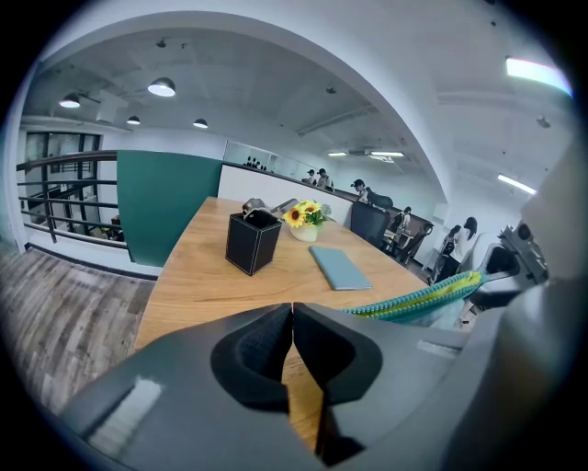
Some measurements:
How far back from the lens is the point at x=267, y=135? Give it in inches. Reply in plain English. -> The distance between the lens and the point at x=267, y=135 is 176.8 inches.
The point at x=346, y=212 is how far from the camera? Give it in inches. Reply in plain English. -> The distance from the camera to the point at x=346, y=212 is 49.3 inches.
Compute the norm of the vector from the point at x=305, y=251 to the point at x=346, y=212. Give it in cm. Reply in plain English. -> Between the point at x=305, y=251 and the point at x=346, y=212, the distance is 92.5 centimetres.
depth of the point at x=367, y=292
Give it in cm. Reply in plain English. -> From where the picture was taken, the point at x=367, y=292 is about 36.0 centimetres away.
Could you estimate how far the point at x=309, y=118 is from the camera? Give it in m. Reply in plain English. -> The range from the camera to the point at x=309, y=118 is 3.589 metres.
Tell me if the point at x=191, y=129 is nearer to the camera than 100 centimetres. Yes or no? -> No
